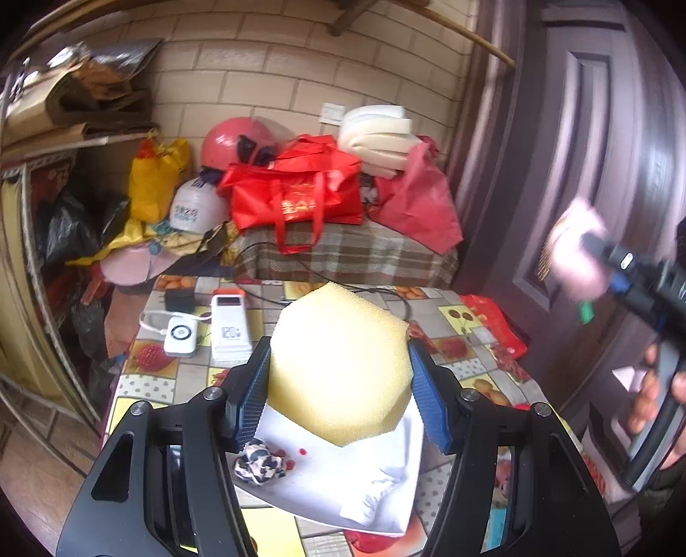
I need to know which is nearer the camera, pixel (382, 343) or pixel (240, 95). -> Pixel (382, 343)
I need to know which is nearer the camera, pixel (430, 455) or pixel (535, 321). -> Pixel (430, 455)
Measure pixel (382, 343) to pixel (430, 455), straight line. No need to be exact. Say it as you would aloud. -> Thirty-five centimetres
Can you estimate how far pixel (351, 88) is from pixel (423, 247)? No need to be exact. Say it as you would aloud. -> Sixty-six centimetres
